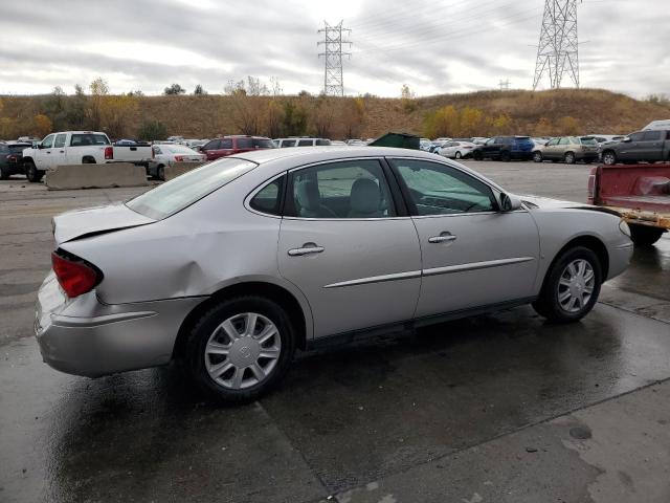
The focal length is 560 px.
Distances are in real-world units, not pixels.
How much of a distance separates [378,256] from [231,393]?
4.29 ft

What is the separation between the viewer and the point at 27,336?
4770mm

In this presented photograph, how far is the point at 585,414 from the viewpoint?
11.2ft

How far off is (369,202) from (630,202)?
5460mm

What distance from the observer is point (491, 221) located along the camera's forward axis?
4.35m

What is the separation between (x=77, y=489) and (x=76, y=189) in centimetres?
1781

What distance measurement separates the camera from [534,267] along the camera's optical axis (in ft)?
15.0

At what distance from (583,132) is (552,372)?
80608mm

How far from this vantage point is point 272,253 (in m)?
3.46

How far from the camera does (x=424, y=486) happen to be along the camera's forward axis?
273 centimetres

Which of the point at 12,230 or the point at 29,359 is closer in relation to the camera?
the point at 29,359

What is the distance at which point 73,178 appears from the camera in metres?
18.8

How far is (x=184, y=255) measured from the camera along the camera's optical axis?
325 cm

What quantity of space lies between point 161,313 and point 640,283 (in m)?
5.40

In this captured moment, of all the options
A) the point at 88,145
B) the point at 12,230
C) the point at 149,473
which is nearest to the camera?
the point at 149,473

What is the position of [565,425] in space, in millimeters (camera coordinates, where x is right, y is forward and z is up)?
(1348, 3270, -1018)

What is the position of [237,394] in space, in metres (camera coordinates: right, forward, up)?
(-0.62, 3.53, -0.90)

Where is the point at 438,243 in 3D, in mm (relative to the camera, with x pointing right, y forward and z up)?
(746, 4047, 57)

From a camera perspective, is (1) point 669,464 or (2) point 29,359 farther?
(2) point 29,359

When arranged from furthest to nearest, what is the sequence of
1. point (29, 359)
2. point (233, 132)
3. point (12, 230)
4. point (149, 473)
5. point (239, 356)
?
1. point (233, 132)
2. point (12, 230)
3. point (29, 359)
4. point (239, 356)
5. point (149, 473)

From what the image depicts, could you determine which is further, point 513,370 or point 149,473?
point 513,370

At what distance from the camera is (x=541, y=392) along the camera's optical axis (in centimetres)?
370

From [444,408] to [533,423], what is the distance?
1.73 feet
